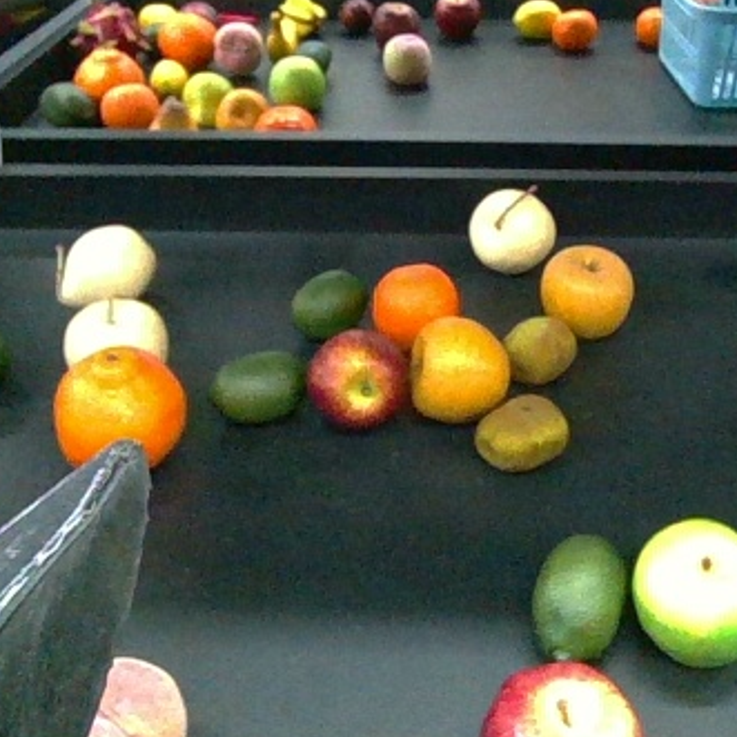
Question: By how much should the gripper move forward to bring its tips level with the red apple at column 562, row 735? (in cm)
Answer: 18.7 centimetres

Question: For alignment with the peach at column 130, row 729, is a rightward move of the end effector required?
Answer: no

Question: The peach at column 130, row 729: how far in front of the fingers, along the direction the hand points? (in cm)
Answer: 19.2 centimetres

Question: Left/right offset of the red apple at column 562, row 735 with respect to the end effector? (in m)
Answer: 0.057 metres right

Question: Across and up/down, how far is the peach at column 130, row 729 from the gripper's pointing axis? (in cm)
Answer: 15.9 centimetres left, 34.8 centimetres down

